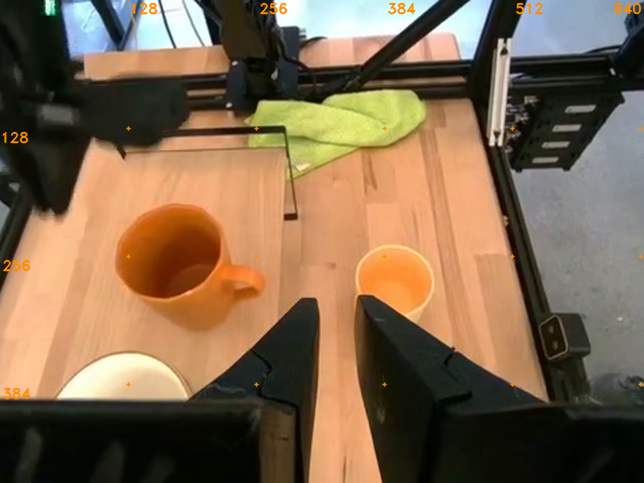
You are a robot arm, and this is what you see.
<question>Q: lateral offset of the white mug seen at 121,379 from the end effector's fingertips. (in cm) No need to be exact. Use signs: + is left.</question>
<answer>12</answer>
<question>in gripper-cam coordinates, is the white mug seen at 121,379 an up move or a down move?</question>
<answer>down</answer>
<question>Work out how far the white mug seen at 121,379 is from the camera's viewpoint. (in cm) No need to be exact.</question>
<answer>28</answer>
